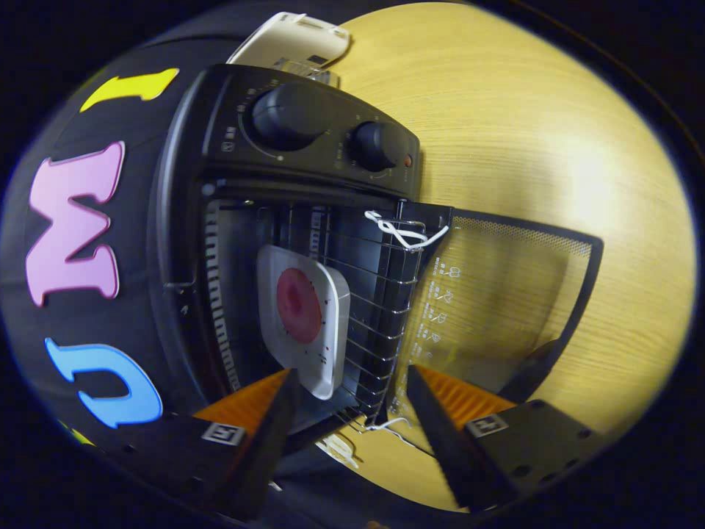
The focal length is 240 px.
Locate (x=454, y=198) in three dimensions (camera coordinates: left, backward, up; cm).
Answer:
(-8.4, -17.6, 6.3)

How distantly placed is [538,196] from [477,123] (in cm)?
9.3

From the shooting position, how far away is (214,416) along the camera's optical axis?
67 mm

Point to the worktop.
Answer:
(534, 147)

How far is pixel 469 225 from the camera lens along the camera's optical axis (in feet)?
0.560

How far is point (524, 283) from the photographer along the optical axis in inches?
5.60

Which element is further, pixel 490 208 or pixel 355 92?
pixel 355 92

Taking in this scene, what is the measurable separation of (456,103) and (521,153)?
8.9 centimetres

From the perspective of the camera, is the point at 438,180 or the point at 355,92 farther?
the point at 355,92

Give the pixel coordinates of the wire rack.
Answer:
(381, 308)

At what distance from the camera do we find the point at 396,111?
20.3 cm

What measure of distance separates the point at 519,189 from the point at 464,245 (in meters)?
0.073

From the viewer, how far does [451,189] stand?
0.177 meters

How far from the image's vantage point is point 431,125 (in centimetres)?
18.1

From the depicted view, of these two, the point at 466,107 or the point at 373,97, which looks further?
the point at 373,97

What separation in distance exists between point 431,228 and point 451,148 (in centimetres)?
9.5

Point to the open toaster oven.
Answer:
(286, 220)

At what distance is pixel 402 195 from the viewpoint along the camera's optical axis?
171 mm

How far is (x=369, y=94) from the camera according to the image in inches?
8.96

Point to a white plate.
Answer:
(330, 308)

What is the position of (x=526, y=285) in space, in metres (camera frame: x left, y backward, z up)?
(-0.131, -0.141, -0.017)
